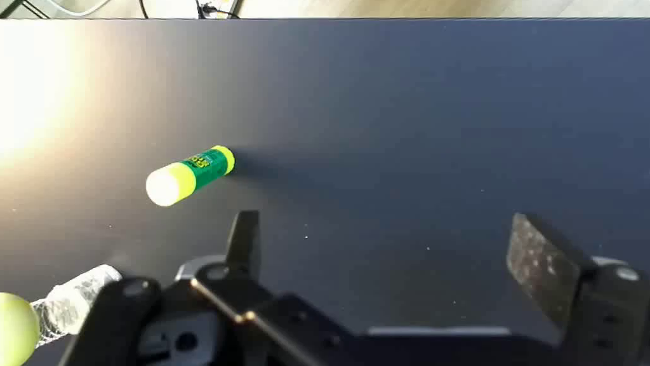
Depth reading at the spot at (x=43, y=182)? Measure in centimetres. Number only. -> 54.0
Depth reading at the spot at (x=155, y=167)? Measure in centimetres. Number only. -> 50.1
Depth reading at the spot at (x=217, y=192)? Measure in centimetres. Number only. -> 49.3
Depth reading at the spot at (x=237, y=7)? Measure in centimetres. Number only. -> 120.4
Depth reading at the spot at (x=143, y=237)? Measure in centimetres. Number only. -> 52.8
Depth reading at the spot at (x=188, y=0)? Measure in centimetres. Number only. -> 124.9
Find the depth of the spot at (x=634, y=129). Measure in centimetres. Number only. -> 39.2
I'm wondering how far the spot at (x=143, y=237) is from the spot at (x=155, y=167). Measure in centimetres. Number only. -> 8.8
